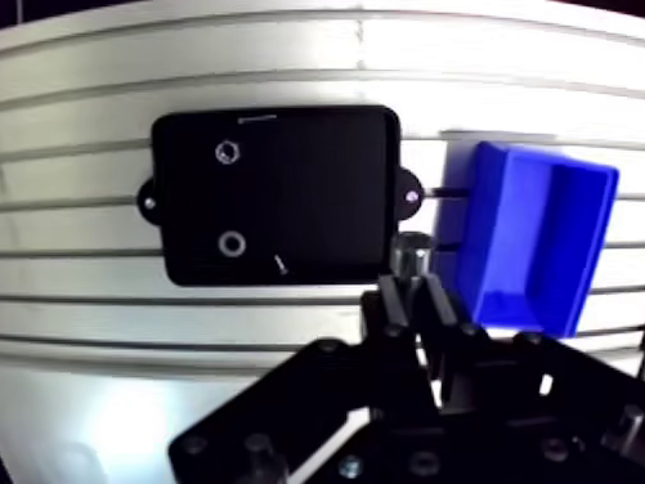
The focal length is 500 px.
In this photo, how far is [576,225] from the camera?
15.16 inches

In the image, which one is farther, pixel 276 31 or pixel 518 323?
pixel 518 323

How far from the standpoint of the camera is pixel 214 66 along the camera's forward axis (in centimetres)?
37.7

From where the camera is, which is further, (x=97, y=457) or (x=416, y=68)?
(x=97, y=457)

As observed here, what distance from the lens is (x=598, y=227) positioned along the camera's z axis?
35.2cm

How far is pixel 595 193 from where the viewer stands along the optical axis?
35.8cm

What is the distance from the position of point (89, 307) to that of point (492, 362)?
1.424 feet

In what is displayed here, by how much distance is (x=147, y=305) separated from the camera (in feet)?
1.471

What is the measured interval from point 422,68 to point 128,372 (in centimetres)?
40.1

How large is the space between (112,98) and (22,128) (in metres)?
0.100

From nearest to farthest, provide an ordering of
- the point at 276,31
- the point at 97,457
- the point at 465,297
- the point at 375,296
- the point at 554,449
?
the point at 554,449 → the point at 375,296 → the point at 276,31 → the point at 465,297 → the point at 97,457

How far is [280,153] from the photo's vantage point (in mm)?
393

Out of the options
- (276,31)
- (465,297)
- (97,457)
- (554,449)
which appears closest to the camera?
(554,449)

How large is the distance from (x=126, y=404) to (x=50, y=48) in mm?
364

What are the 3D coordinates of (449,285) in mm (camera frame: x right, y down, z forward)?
(116, 39, 440)

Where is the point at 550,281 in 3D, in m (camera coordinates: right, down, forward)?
(0.209, 0.036, 0.420)

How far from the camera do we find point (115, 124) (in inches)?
15.36

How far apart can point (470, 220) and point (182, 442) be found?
0.355m

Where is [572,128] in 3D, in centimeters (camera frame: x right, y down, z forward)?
(22.3, -10.2, 39.3)

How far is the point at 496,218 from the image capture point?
1.134 feet

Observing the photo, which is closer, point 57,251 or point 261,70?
point 261,70

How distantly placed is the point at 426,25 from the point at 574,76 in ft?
0.465

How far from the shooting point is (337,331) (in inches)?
18.06
